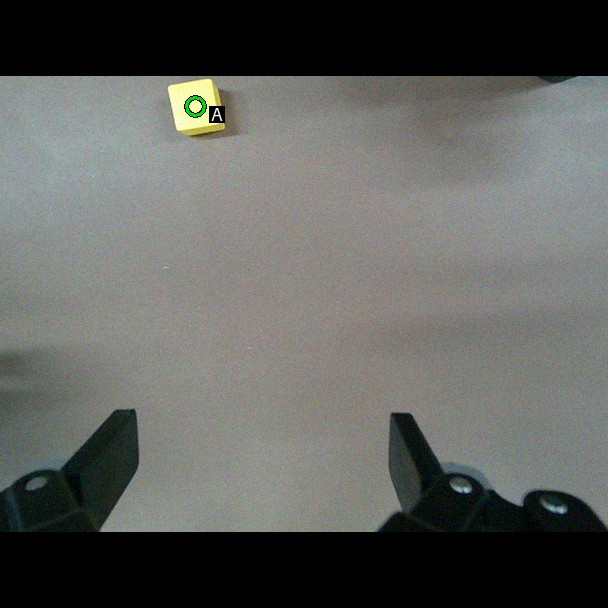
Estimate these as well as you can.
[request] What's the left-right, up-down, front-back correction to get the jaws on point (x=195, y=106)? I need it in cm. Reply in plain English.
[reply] The fingertips need to go 9.8 centimetres to the left, 19.9 centimetres up and 33.5 centimetres forward.
